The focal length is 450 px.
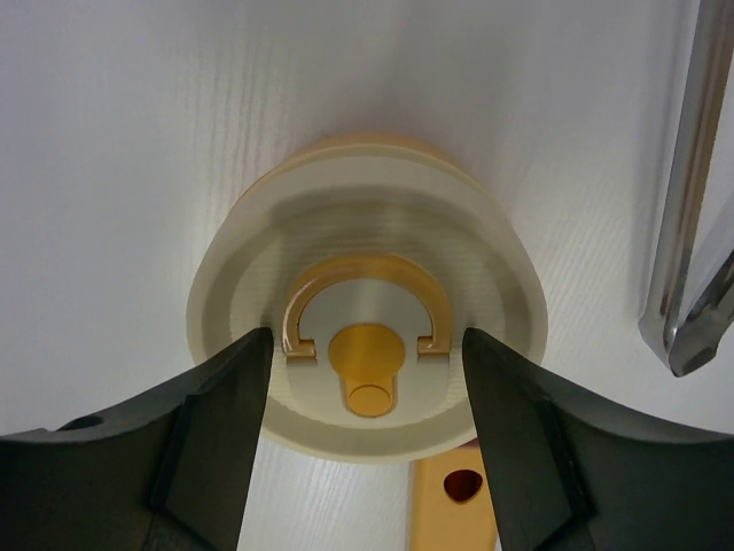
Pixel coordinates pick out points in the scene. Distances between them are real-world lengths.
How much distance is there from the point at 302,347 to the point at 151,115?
11.6 centimetres

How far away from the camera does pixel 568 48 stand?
0.164 metres

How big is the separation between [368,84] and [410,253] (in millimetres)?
81

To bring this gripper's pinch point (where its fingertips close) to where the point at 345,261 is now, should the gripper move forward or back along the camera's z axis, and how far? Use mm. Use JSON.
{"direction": "back", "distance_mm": 22}

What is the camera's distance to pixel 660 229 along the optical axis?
0.194 metres

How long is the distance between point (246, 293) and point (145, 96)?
0.100 meters

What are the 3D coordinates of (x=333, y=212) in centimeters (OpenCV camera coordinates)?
(-1.0, -1.8, 12.2)

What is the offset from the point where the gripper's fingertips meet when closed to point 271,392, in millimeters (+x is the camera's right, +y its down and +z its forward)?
(-33, 20, 8)

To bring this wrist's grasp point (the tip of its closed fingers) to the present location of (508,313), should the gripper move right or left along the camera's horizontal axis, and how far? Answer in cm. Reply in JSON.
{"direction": "right", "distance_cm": 4.4}

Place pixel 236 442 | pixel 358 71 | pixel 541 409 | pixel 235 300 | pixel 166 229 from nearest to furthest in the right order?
pixel 541 409 → pixel 236 442 → pixel 235 300 → pixel 358 71 → pixel 166 229

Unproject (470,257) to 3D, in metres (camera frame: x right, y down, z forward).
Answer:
(0.028, -0.007, 0.129)

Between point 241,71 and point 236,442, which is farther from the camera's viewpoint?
point 241,71

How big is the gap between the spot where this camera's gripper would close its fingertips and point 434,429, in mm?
46

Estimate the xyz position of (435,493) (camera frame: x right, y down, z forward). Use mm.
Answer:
(33, 112, 235)

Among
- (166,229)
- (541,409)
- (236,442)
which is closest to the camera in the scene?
(541,409)

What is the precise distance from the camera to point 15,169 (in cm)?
18.9

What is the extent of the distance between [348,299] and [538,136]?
0.353ft

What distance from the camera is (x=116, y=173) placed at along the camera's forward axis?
0.620 feet

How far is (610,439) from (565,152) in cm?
14.8

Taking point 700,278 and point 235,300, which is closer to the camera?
point 235,300

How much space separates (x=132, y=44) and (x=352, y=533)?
0.294 meters

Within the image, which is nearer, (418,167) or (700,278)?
(418,167)

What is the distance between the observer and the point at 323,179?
0.396 feet

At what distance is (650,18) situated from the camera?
0.159 m

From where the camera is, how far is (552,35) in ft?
0.532

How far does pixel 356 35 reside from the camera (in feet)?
0.537

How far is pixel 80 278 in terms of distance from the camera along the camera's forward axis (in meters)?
0.212
